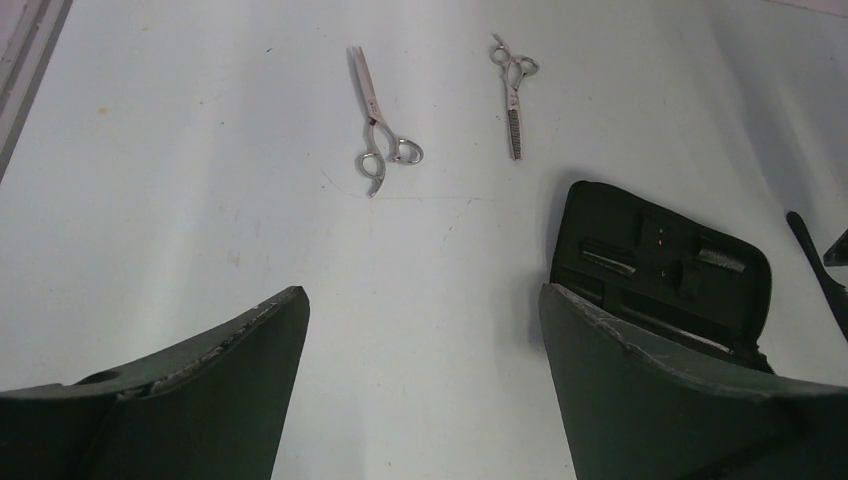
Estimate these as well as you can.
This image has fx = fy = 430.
**Question:** how far the silver scissors at [407, 155] from gripper fingers
A) 0.27 m
B) 0.56 m
C) 0.13 m
**Answer:** A

**Question:** In this image, how far are the gripper's fingertips from the black pouch at [666, 272]?
A) 0.35 m
B) 0.18 m
**Answer:** A

